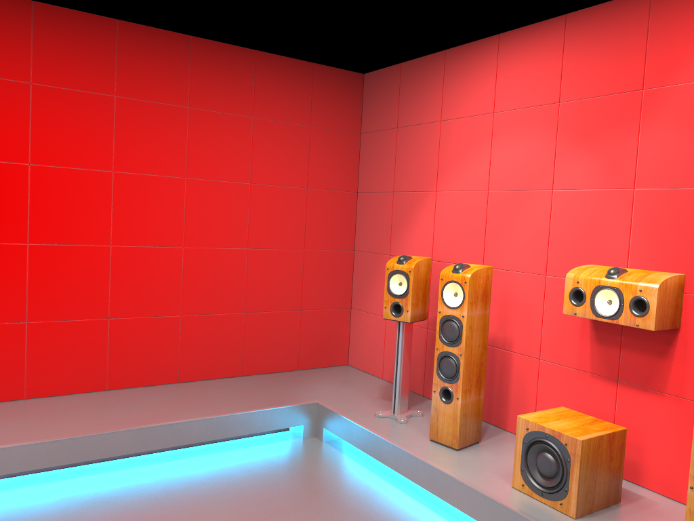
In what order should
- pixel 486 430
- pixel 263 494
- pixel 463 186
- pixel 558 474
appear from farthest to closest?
pixel 463 186 → pixel 486 430 → pixel 263 494 → pixel 558 474

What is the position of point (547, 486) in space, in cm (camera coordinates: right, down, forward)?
(93, 104, 277)

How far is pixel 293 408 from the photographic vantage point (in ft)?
13.3

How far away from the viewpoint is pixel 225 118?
4442 mm

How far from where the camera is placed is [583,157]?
131 inches

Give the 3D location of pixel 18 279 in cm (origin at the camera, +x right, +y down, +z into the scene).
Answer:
(-207, 12, 378)

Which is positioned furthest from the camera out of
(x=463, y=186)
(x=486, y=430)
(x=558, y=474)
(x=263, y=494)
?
(x=463, y=186)

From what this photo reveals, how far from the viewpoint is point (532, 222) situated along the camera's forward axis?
361cm

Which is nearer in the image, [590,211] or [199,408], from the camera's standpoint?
[590,211]

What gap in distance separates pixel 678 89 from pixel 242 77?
9.55 ft

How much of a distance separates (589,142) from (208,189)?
8.55ft

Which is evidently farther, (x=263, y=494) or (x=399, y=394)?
(x=399, y=394)

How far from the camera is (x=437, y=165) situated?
4.32 meters

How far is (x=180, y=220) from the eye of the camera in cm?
432

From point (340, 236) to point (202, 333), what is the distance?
4.60ft

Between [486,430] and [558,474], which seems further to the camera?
[486,430]

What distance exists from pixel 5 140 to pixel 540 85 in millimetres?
3254

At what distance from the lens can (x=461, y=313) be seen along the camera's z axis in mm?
3351

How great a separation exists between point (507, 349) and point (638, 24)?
6.42 ft

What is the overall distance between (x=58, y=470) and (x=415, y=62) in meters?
3.62

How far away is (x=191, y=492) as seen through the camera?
324cm

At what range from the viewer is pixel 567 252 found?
134 inches

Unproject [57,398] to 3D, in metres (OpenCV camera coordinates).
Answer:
(-1.89, 0.90, 3.92)
